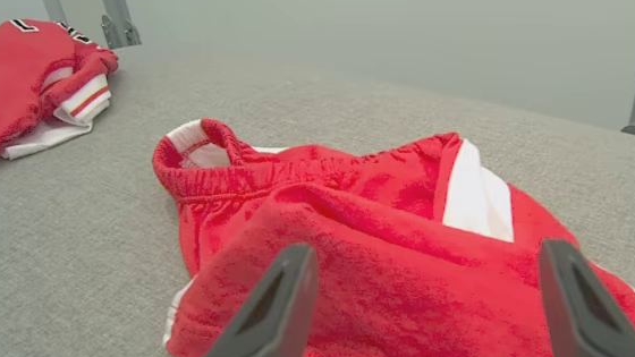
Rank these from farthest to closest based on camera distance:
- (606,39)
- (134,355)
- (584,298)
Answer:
(606,39), (134,355), (584,298)

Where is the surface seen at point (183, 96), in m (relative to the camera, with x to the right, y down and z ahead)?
(-0.106, -0.065, 0.479)

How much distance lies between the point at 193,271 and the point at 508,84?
573mm

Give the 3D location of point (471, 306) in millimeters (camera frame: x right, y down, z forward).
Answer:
(45, 38, 157)

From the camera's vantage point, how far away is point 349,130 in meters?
0.395

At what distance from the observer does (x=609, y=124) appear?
657 millimetres

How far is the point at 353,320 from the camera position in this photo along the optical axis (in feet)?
0.568

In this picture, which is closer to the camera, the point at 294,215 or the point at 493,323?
the point at 493,323

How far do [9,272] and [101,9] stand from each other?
977 mm

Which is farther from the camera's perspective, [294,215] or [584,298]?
[294,215]

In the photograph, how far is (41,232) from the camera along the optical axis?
1.090ft

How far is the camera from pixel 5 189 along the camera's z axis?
0.379 m

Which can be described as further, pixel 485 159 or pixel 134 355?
pixel 485 159

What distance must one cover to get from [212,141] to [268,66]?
0.215 metres

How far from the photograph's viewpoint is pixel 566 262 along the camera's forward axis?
0.091 metres

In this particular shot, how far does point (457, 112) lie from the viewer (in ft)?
1.371

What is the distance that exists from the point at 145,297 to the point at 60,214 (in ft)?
0.340

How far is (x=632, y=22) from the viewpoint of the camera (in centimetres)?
59.2

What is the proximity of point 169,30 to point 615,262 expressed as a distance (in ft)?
3.341

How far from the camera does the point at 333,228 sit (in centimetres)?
17.8

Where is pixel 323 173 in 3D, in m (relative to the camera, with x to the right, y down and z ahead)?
(0.004, -0.002, 0.270)

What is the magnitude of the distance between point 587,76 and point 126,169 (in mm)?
537

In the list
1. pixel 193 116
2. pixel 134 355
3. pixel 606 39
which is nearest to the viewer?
pixel 134 355
